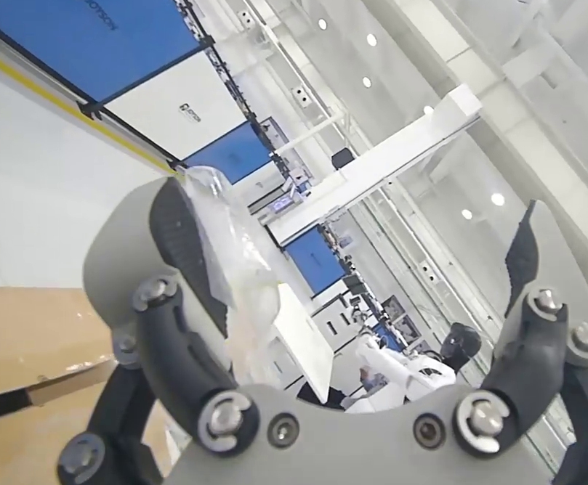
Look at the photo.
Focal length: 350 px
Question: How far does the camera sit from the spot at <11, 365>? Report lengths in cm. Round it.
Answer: 33 cm

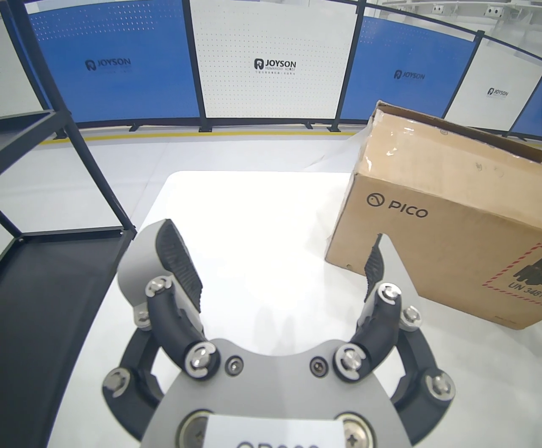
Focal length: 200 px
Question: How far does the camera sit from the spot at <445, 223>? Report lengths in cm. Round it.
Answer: 20 cm

